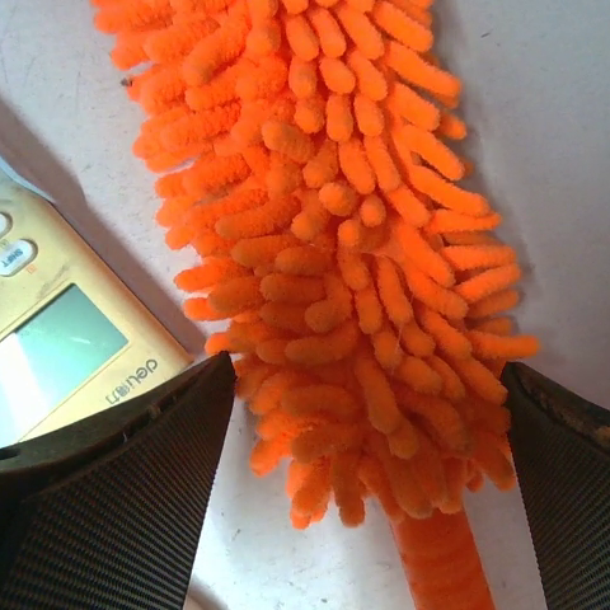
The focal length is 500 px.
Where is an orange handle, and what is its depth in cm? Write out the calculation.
Position in the image: (437, 545)
Endpoints: (407, 576), (478, 554)
Span in pixels = √((478 − 407)² + (576 − 554)²) = 74 px
True span ≈ 2.2 cm
Distance = focal length × true span / span in pixels = 500 × 2.2 / 74 = 14.9 cm
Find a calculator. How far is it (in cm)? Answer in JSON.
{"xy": [64, 346], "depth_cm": 14.1}
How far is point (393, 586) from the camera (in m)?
0.170
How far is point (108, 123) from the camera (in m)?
0.158
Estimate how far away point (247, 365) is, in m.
0.139
